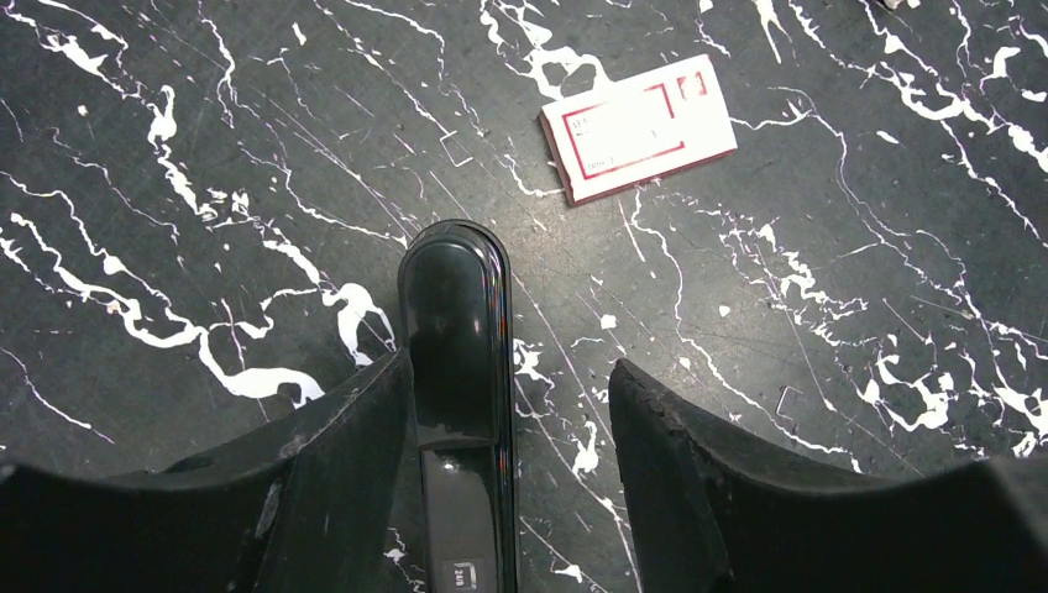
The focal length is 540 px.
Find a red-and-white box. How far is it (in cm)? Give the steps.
Position in the image: (645, 126)
Edge pixels: (555, 157), (723, 100)
Apparent span = √((723 - 555)² + (157 - 100)²) = 177 px
Physical span ≈ 7.0 cm
Depth = focal length × physical span / apparent span = 540 × 7.0 / 177 = 21.4 cm
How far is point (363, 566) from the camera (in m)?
0.106
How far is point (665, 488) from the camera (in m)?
0.091
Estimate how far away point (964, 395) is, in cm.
22.7
